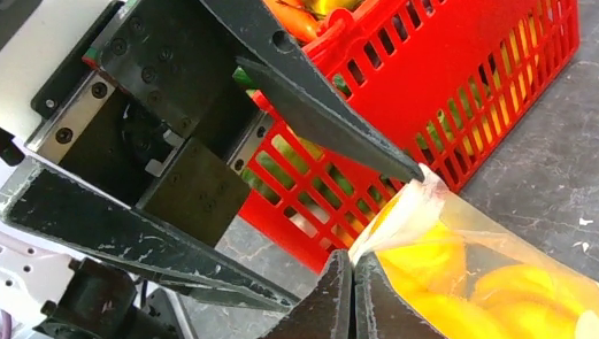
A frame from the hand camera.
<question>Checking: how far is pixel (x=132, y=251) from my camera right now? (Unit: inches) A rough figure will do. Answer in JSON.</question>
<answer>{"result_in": 7}</answer>
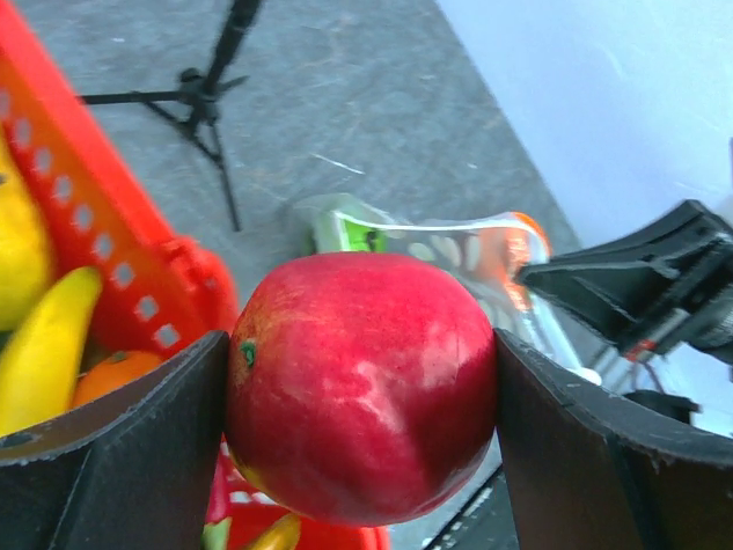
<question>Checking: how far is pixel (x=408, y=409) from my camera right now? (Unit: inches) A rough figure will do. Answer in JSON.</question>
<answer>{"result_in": 4}</answer>
